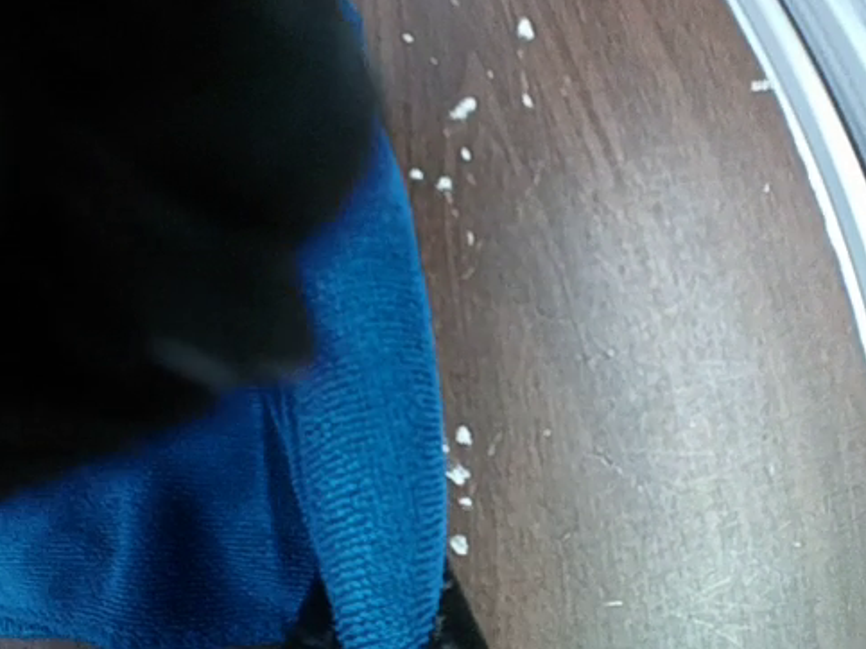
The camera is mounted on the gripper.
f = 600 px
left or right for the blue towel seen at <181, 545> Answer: left
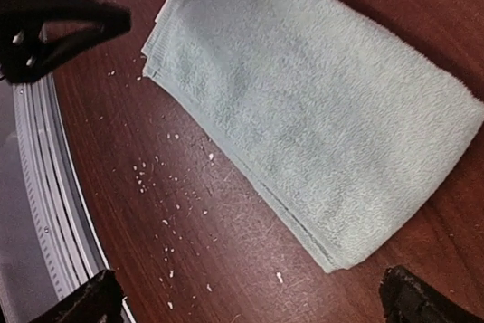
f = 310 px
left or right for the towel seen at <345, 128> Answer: right
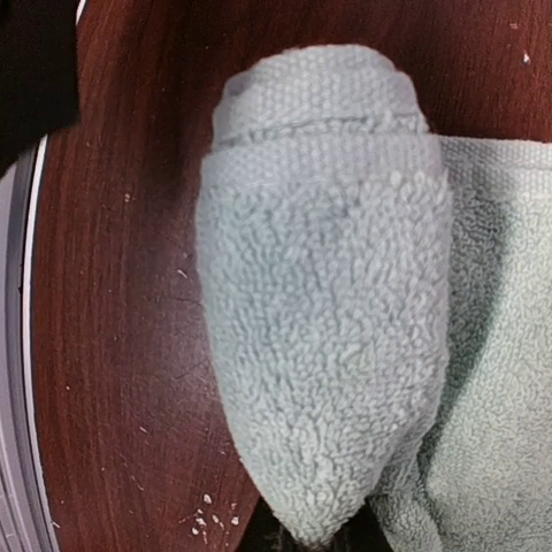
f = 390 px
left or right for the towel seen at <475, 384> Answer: right
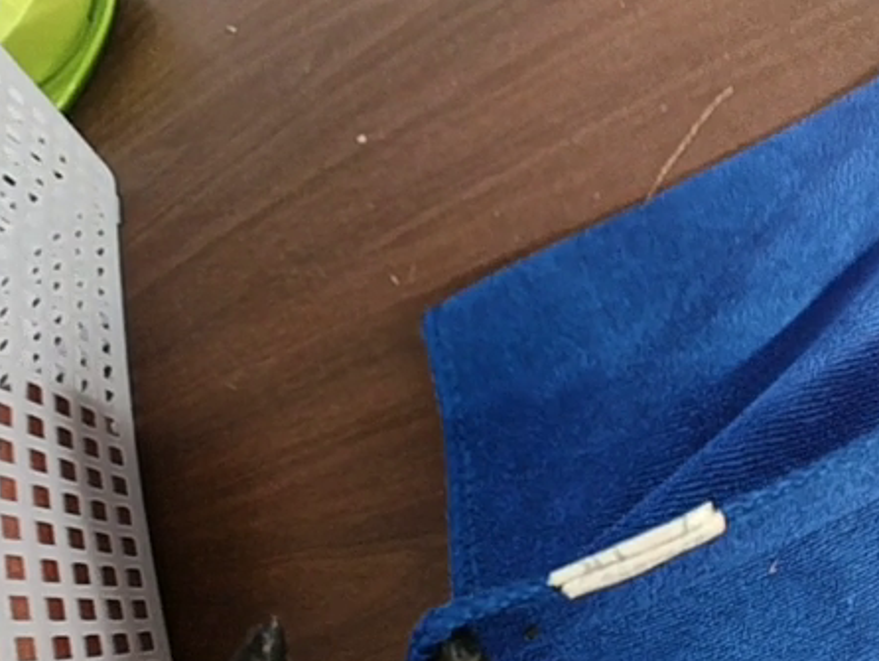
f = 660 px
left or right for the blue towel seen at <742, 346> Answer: right
